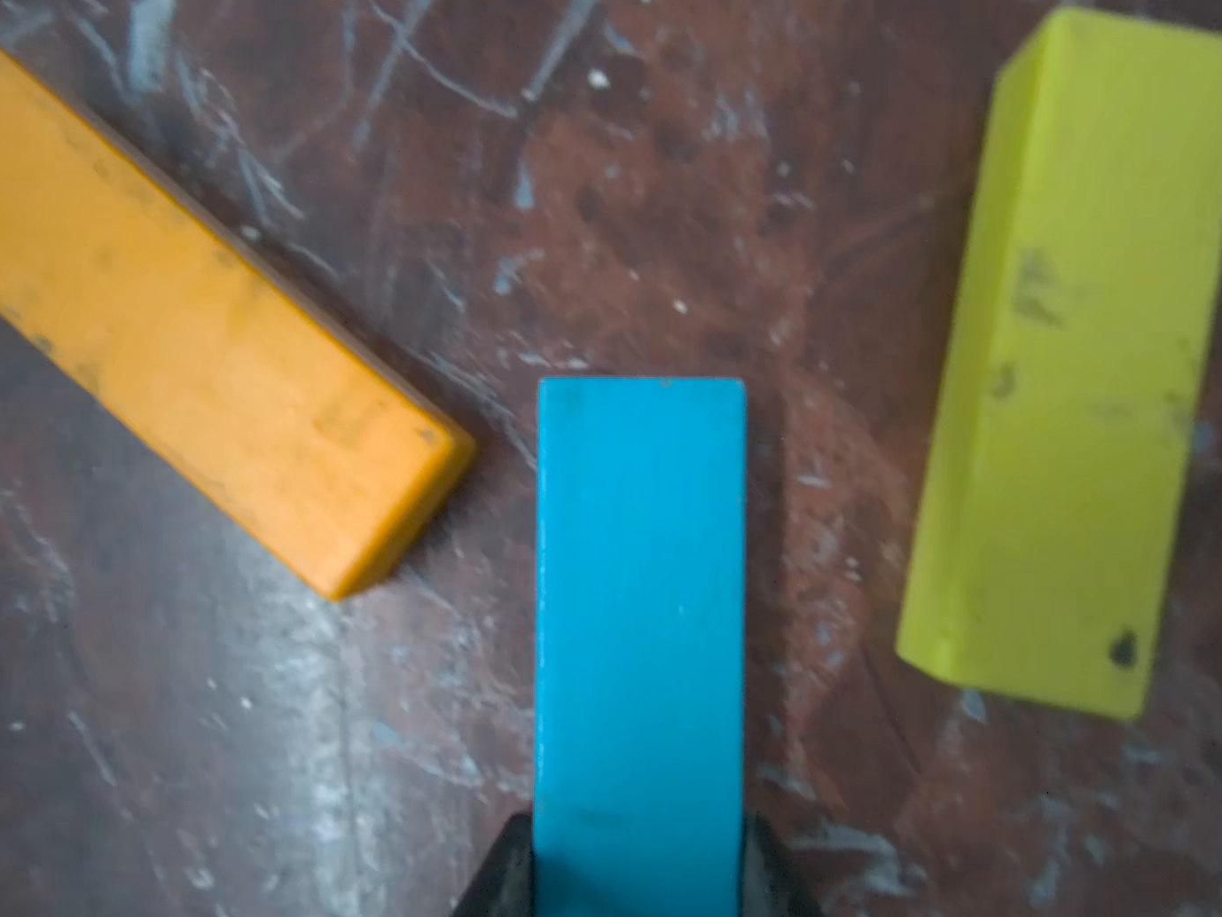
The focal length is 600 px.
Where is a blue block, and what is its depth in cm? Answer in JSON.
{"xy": [639, 607], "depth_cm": 8.4}
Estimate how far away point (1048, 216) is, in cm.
8.4
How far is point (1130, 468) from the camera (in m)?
0.084
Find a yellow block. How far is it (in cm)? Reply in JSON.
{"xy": [1079, 360], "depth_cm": 8.4}
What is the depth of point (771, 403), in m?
0.098
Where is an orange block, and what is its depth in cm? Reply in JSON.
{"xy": [168, 313], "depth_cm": 8.6}
